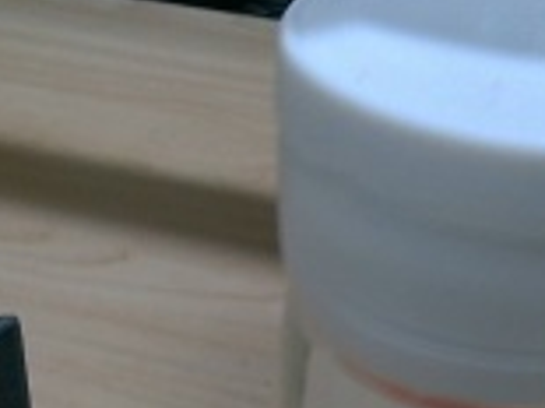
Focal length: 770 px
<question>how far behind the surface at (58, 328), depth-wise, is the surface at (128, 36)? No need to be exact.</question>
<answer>0.15 meters.</answer>
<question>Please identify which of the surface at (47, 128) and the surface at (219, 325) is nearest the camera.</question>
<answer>The surface at (219, 325).</answer>
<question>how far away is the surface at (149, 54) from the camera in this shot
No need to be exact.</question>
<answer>0.29 meters.</answer>
